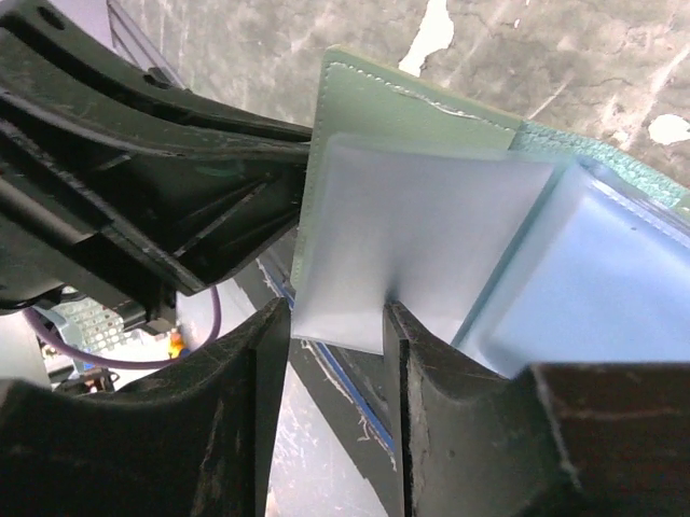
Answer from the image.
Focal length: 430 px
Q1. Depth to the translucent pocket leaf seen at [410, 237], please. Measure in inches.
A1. 5.3

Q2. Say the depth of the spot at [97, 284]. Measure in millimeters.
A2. 140

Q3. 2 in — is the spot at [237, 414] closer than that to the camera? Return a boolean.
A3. false

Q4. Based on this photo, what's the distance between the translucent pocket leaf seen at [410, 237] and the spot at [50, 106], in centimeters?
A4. 10.5

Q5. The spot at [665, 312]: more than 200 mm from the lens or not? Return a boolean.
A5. false

